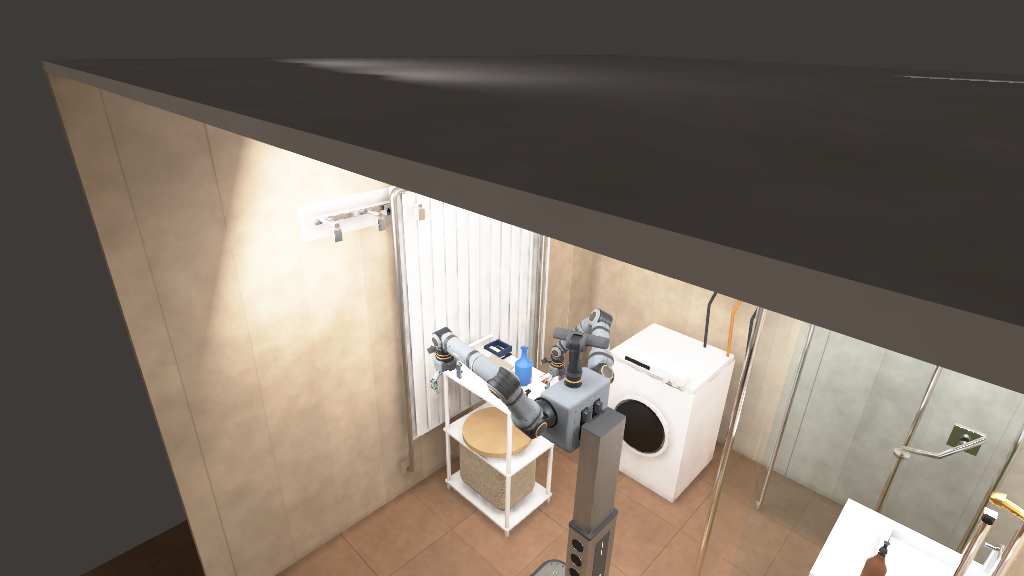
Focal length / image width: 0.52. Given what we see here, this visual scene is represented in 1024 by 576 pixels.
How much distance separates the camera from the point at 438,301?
10.370ft

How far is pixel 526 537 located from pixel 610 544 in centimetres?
106.7

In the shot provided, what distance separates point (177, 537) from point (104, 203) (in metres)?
2.277

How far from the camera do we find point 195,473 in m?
2.484

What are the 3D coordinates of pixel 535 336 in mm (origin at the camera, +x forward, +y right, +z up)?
(3934, 171, -353)

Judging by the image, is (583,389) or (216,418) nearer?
(583,389)

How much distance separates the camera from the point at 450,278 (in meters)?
3.173

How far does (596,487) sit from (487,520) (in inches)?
60.94

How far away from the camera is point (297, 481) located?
292.1 cm

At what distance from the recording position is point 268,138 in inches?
27.81

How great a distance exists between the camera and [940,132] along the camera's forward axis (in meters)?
0.750

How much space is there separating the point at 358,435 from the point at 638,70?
2426mm

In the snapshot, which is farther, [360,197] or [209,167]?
[360,197]

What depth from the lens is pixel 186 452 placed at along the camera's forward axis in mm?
2422

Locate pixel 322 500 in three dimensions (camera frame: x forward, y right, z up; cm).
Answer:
(309.2, -108.4, -121.5)

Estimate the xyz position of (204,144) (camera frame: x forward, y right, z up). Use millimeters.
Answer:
(2090, -1189, 555)

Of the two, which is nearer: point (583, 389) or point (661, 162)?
point (661, 162)

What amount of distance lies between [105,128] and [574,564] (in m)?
2.424

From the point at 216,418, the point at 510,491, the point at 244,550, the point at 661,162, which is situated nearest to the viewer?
the point at 661,162

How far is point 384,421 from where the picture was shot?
3.253m

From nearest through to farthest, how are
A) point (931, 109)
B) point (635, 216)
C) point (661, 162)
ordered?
point (635, 216)
point (661, 162)
point (931, 109)

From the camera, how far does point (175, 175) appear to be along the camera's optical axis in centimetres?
205.2

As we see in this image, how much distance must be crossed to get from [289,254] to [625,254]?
238.9 cm
